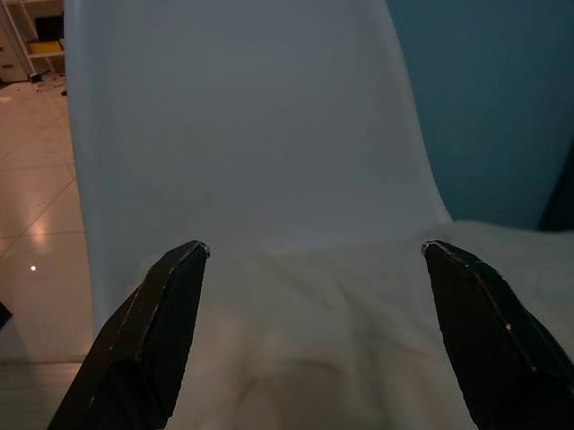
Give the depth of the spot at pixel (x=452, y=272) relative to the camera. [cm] 9.5
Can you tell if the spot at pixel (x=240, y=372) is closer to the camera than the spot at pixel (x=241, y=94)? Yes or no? yes
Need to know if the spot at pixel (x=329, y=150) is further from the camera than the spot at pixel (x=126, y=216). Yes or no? yes
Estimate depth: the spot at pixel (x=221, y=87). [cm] 34.3
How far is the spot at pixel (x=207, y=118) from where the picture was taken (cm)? 34.6
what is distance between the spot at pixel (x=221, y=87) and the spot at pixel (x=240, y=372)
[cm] 25.0
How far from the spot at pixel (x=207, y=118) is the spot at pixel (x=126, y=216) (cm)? 11.6
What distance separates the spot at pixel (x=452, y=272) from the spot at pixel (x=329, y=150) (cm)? 29.3
